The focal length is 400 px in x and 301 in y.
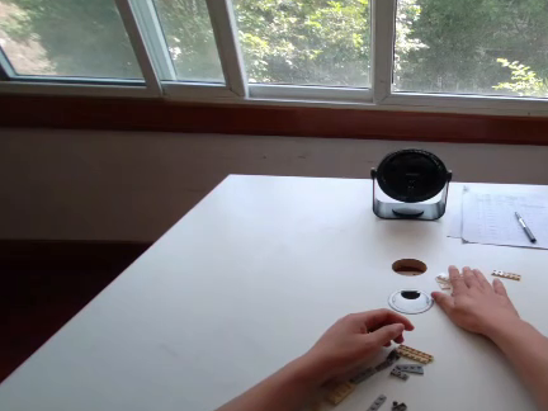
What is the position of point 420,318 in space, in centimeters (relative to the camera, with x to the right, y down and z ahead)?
(19.6, 20.7, 50.6)

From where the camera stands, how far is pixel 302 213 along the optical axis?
91.1 centimetres

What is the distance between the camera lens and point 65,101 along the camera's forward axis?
5.570ft

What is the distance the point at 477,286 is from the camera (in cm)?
52.3

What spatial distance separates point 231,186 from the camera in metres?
1.099

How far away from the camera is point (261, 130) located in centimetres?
170.2

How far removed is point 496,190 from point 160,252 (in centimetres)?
75.0

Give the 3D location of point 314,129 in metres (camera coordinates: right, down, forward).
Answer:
(0.174, -0.404, 1.691)

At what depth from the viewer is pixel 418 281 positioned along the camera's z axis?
590 millimetres

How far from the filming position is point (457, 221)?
0.760 meters

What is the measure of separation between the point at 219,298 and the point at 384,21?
3.665 feet

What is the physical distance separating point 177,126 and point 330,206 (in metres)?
0.922

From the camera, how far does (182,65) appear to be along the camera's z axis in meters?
8.000

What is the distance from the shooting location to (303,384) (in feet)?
1.269

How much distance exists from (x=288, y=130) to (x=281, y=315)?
1258mm

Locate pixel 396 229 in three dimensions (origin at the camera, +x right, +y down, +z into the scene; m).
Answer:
(0.245, 0.060, 0.781)

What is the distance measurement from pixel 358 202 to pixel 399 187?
0.705 feet
